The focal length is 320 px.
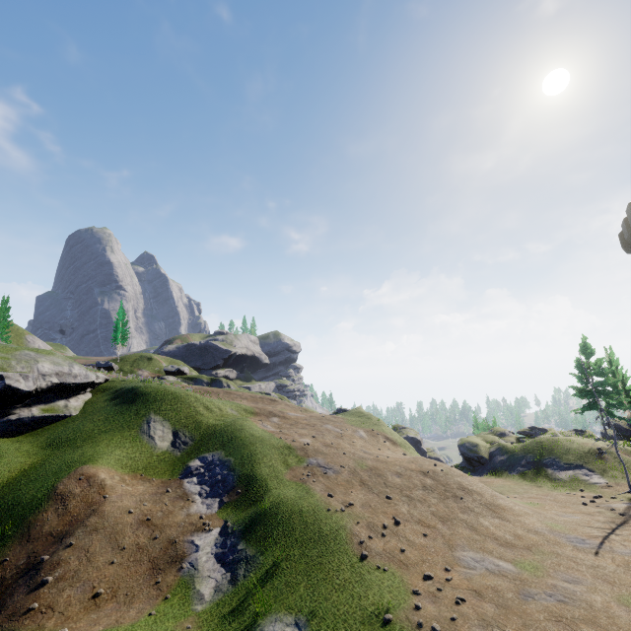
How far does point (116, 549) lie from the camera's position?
14.0m

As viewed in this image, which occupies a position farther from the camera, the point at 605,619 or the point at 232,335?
the point at 232,335

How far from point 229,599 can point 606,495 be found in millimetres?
23364

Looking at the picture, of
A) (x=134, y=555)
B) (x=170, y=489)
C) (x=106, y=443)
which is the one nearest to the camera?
(x=134, y=555)

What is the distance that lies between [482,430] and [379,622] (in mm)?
67666

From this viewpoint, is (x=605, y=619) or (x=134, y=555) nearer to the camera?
(x=605, y=619)

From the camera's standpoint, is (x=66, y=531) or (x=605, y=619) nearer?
(x=605, y=619)

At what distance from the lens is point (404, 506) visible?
1583 cm

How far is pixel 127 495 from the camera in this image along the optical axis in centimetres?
1734

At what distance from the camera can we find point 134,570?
520 inches

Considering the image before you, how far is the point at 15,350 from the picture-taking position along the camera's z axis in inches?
995

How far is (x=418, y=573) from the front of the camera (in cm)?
1160

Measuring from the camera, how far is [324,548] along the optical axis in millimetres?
12828

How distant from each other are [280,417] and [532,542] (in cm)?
2123

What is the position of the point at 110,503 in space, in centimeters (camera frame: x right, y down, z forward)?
(-1059, 972, 1633)

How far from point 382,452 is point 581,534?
38.4 feet

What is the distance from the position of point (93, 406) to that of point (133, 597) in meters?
19.3

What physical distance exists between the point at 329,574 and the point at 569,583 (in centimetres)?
812

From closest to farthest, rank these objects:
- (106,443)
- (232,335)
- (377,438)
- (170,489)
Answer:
(170,489)
(106,443)
(377,438)
(232,335)

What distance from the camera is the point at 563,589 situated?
1035cm

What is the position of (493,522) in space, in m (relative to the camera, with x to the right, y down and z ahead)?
(8.45, 9.80, 14.98)

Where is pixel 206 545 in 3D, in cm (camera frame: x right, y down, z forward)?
(-491, 1037, 1421)

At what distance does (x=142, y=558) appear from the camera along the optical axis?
13.8 metres
